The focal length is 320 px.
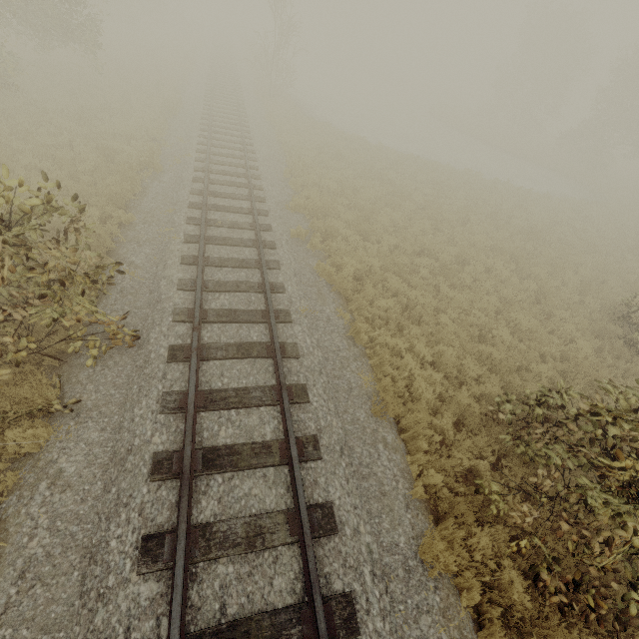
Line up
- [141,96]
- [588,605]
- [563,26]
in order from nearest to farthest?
[588,605], [141,96], [563,26]

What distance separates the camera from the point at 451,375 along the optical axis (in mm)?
7734

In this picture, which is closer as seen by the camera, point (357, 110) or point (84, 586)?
point (84, 586)

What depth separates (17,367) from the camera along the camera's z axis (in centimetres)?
527

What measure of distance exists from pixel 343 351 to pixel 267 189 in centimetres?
802

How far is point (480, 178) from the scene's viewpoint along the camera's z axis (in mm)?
22562

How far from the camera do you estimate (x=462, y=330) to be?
9.03 meters

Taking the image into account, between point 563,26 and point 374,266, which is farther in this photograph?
point 563,26

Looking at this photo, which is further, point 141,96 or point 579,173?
point 579,173

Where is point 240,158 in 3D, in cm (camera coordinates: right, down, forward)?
(-342, -695, 1377)

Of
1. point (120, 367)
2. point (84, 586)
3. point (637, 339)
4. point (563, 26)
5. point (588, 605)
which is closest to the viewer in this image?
point (84, 586)

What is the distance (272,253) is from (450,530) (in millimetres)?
7486

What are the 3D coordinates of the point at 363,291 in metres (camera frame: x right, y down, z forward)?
(1.26, -0.81, 9.05)

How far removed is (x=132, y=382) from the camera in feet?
18.2

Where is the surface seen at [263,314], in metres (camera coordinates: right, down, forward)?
(-1.27, -0.12, 7.19)

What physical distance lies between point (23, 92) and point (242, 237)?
544 inches

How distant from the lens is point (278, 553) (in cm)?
416

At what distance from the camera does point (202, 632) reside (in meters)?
3.47

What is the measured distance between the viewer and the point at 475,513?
5520 millimetres

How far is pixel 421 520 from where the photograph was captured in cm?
504
